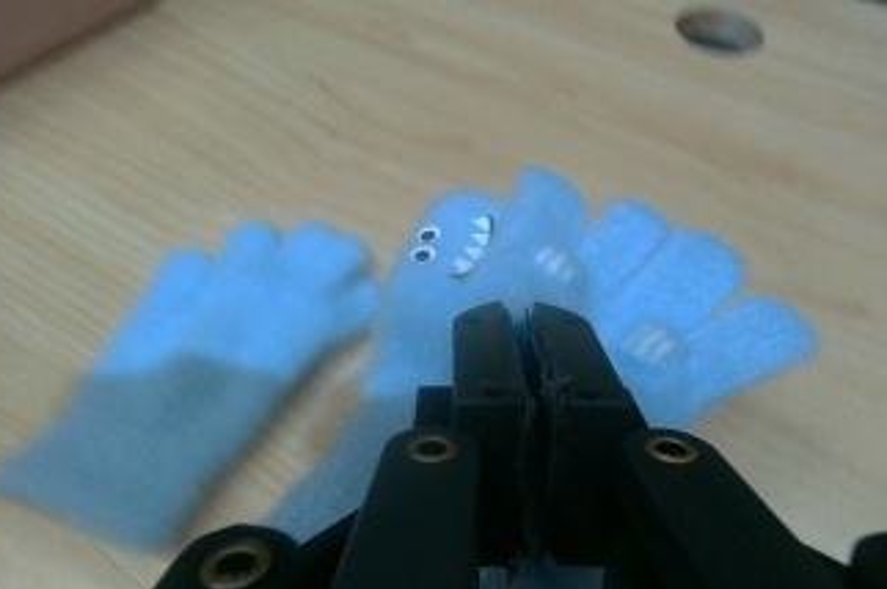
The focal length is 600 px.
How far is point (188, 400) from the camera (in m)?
0.18
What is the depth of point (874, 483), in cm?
18.8
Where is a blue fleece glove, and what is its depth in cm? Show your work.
Pixel: (241, 317)
Opposite edges: (64, 517), (325, 226)
Apparent size = sqrt((325 - 64)^2 + (517 - 226)^2) = 391 px
True size: about 12.9 cm
Depth = focal length * true size / apparent size = 600 * 12.9 / 391 = 19.8 cm
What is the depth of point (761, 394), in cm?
20.5
